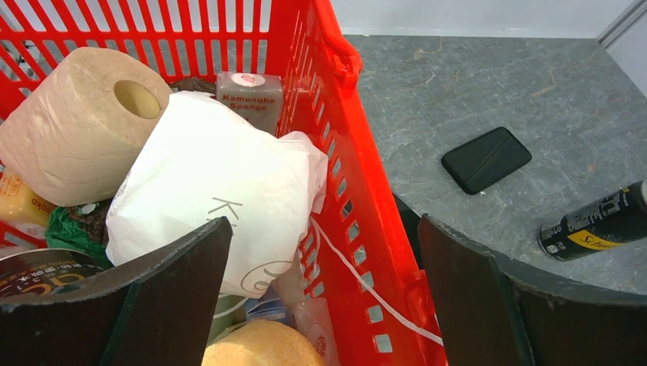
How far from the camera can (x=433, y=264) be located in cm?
13.0

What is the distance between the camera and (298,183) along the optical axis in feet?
0.668

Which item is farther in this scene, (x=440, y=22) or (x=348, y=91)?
(x=440, y=22)

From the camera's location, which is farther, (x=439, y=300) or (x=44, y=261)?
(x=44, y=261)

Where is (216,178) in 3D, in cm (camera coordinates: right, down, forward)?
(-6.3, -0.3, 18.6)

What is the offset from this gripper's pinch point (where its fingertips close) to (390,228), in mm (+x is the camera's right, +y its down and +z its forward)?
(34, 5, 24)

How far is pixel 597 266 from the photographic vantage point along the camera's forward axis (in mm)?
465

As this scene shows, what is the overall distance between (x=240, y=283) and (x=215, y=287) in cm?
8.0

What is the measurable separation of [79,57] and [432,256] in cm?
29.8

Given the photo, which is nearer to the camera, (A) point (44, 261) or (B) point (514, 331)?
(B) point (514, 331)

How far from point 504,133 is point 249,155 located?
490 mm

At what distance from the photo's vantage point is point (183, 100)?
201 millimetres

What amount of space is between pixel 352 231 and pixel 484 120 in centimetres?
45.6

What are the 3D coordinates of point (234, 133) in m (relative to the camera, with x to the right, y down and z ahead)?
(-0.058, -0.031, 0.203)

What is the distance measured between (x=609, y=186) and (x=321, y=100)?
565 millimetres

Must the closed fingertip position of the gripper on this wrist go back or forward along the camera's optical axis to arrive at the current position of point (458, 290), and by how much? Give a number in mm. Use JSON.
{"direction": "back", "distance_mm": 43}

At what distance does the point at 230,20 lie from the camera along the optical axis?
1.053ft

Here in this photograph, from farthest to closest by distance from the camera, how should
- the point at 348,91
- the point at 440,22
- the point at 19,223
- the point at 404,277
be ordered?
the point at 440,22
the point at 19,223
the point at 348,91
the point at 404,277

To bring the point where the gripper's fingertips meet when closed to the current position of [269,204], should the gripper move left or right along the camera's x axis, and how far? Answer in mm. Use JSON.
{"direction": "left", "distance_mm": 33}

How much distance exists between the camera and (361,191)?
0.191m

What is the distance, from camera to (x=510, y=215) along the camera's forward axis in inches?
18.87

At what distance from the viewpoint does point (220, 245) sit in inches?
5.27

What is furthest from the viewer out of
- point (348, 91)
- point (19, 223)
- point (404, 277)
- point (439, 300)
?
point (19, 223)

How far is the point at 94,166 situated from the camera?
26.3 centimetres

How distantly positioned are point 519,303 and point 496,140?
20.62 inches

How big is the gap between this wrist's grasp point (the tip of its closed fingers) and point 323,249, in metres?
0.115

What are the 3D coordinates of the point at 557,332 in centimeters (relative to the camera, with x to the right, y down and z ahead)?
(4.3, 2.8, 6.1)
